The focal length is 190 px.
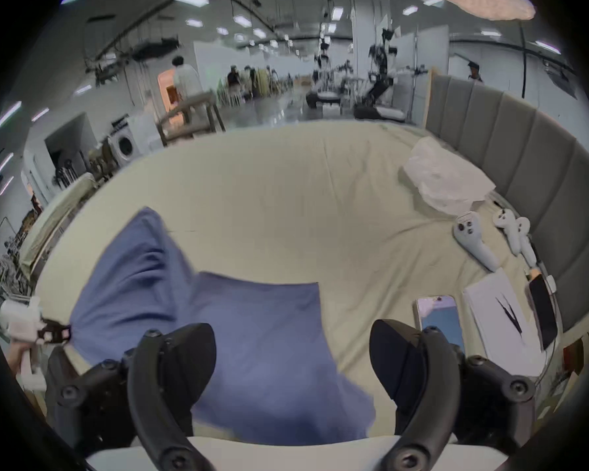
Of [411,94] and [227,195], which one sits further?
[411,94]

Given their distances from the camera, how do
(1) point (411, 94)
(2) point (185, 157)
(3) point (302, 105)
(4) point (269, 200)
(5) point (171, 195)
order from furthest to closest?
(3) point (302, 105) → (1) point (411, 94) → (2) point (185, 157) → (5) point (171, 195) → (4) point (269, 200)

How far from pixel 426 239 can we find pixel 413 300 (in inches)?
5.12

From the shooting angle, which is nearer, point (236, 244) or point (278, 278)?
point (278, 278)

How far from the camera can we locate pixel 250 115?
347.5 centimetres

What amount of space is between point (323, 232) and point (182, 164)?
60.9 cm

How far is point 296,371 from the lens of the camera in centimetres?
17.6

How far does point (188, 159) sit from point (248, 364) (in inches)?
28.73

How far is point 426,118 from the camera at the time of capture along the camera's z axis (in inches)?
28.57

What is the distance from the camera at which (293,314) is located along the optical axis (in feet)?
0.74

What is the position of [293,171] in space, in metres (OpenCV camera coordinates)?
(-0.004, -0.166, 0.466)

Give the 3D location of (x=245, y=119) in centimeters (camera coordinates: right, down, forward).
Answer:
(-100.3, -236.0, 324.2)

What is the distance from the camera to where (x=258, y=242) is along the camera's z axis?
312mm

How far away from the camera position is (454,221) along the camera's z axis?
1.017 feet

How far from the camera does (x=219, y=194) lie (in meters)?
0.42

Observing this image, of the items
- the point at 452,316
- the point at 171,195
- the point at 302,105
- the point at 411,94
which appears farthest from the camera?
the point at 302,105

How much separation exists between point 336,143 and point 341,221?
398 mm

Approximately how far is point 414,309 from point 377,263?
0.09 m

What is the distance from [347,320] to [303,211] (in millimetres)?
214

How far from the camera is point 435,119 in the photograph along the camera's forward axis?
64.1cm

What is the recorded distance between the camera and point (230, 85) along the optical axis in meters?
5.11

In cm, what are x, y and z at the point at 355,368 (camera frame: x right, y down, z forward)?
(7.1, 15.3, 17.3)

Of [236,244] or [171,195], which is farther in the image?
[171,195]
